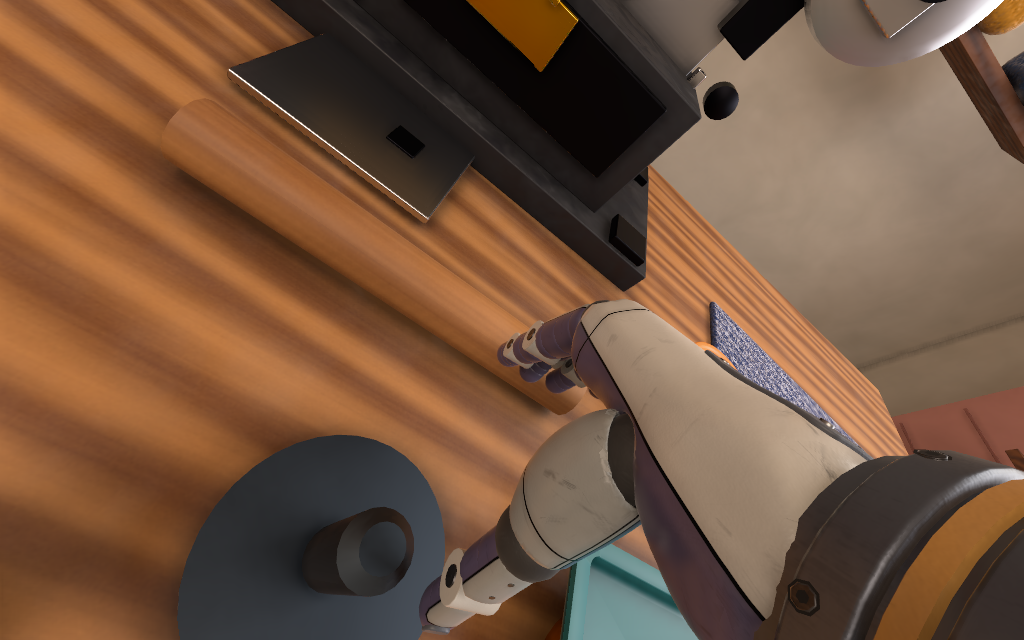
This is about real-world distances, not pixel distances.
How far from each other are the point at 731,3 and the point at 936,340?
326.0cm

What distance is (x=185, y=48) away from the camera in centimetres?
28.1

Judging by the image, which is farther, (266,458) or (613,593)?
(613,593)

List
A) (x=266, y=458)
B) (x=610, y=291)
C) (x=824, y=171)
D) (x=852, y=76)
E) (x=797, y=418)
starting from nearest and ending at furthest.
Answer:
(x=797, y=418)
(x=266, y=458)
(x=610, y=291)
(x=852, y=76)
(x=824, y=171)

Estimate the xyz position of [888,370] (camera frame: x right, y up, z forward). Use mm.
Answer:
(2499, -335, 2625)

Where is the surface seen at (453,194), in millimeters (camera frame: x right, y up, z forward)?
(-57, 121, 382)

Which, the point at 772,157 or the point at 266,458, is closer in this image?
the point at 266,458

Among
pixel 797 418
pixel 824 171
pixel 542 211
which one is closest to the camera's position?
pixel 797 418

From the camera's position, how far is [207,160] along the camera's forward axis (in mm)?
219

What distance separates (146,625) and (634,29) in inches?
20.35

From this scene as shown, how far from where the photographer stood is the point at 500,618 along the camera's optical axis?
22.8 centimetres

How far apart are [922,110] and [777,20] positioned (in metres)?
2.162

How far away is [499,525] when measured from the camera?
0.392ft

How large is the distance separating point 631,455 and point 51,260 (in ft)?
0.877

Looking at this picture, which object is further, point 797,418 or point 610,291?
point 610,291

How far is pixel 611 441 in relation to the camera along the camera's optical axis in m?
0.095

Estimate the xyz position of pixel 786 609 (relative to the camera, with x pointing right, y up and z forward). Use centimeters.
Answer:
(3.7, -3.9, 5.3)

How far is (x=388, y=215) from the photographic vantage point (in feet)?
1.053

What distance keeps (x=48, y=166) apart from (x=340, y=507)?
0.748ft

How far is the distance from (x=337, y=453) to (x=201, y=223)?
159 mm

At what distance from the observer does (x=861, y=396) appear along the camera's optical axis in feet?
3.014

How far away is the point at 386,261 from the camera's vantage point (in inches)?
9.79

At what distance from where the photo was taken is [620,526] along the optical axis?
0.308 ft
